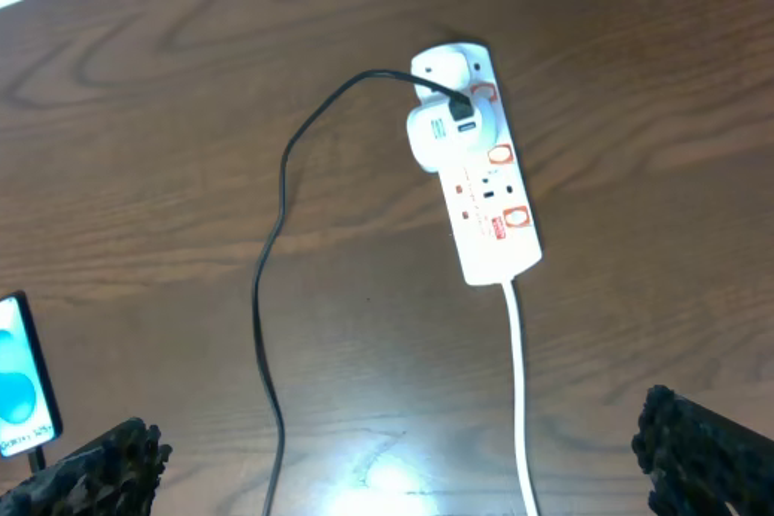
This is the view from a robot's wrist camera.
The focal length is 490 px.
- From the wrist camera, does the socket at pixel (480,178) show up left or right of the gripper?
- Right.
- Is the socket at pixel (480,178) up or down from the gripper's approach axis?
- Down.
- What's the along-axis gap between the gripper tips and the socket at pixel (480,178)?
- 324 mm.
